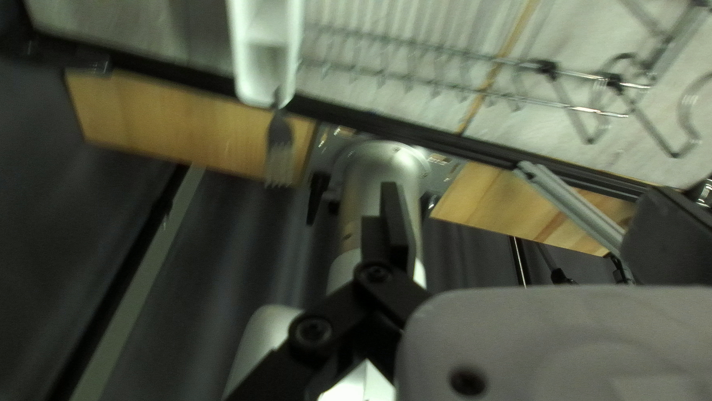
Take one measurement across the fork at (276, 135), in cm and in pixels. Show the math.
Physical size ~ 3.3 cm
Endpoints: (266, 135), (293, 137)
Size in the image = sqrt((293 - 266)**2 + (137 - 135)**2) = 27 px
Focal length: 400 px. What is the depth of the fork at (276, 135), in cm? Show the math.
Depth = focal length * physical size / size in the image = 400 * 3.3 / 27 = 48.9 cm
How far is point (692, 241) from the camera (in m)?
0.12
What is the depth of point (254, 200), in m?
0.80
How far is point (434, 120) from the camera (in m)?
0.46
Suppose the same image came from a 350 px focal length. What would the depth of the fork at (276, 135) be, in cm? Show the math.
Depth = focal length * physical size / size in the image = 350 * 3.3 / 27 = 42.8 cm
